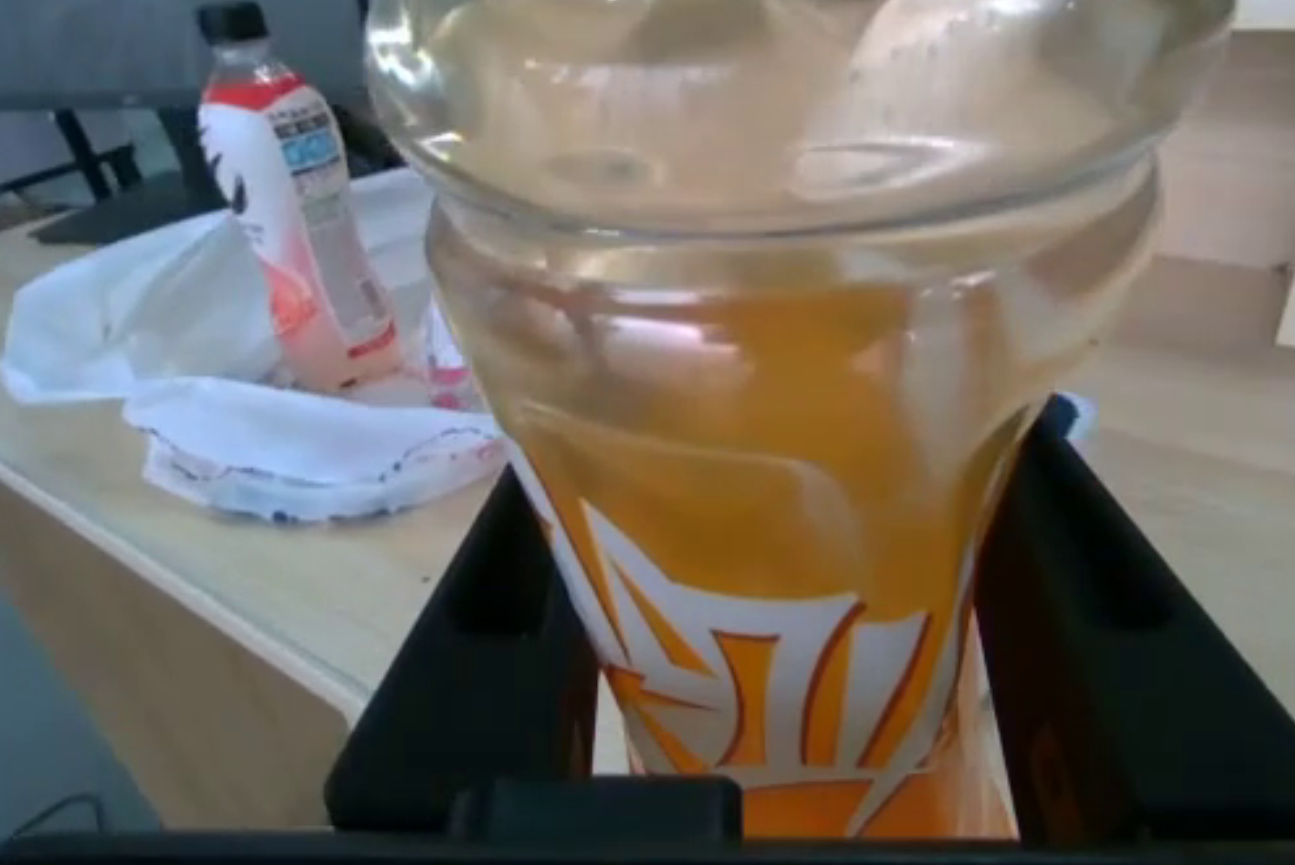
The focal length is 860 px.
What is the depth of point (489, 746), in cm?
7.1
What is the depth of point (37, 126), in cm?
105.6
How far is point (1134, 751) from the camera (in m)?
0.07
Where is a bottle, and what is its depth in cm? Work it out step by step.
Pixel: (272, 147)
Edge pixels: (218, 4), (363, 379)
Size in pixels = sqrt((363 - 218)^2 + (379 - 4)^2) = 402 px
True size: about 20.7 cm
Distance = focal length * true size / size in pixels = 860 * 20.7 / 402 = 44.3 cm
